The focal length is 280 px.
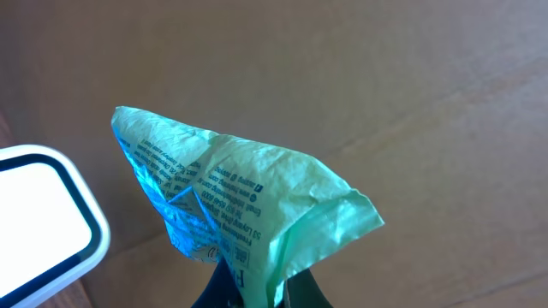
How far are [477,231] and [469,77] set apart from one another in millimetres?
109

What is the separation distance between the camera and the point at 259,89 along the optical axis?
0.22 metres

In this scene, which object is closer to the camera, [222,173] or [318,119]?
[222,173]

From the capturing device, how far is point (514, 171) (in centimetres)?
19.0

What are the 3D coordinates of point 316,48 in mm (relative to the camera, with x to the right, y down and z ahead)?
(34, -80, 214)

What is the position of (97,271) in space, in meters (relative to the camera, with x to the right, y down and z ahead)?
(-0.156, 0.107, 0.246)

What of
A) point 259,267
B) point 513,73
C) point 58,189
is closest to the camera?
point 259,267

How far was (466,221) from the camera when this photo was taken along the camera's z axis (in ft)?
0.64

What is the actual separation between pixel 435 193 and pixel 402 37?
0.12 meters

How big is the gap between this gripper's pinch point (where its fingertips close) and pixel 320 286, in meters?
0.14

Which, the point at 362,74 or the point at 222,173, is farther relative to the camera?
the point at 362,74

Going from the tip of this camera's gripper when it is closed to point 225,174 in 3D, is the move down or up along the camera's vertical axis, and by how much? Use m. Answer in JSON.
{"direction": "up", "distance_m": 0.029}

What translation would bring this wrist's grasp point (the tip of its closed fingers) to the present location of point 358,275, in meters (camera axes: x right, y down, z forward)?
(0.066, 0.058, 0.114)

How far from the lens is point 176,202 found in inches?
3.41

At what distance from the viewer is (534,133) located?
188mm

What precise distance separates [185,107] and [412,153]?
182 millimetres

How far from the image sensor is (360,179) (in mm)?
208

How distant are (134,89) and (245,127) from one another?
0.11 metres

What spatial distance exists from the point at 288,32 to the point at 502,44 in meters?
0.15

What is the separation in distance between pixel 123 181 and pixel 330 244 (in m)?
0.23

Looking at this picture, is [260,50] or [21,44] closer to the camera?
[260,50]

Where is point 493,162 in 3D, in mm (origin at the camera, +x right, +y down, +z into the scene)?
(155, 7, 192)

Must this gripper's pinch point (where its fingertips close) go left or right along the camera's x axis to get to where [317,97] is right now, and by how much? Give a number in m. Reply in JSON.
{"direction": "right", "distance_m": 0.035}

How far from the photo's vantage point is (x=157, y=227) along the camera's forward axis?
0.23 m

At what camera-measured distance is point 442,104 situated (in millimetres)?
198

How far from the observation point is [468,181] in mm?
195

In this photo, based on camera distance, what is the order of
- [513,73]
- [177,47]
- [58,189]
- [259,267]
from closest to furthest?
[259,267]
[58,189]
[513,73]
[177,47]
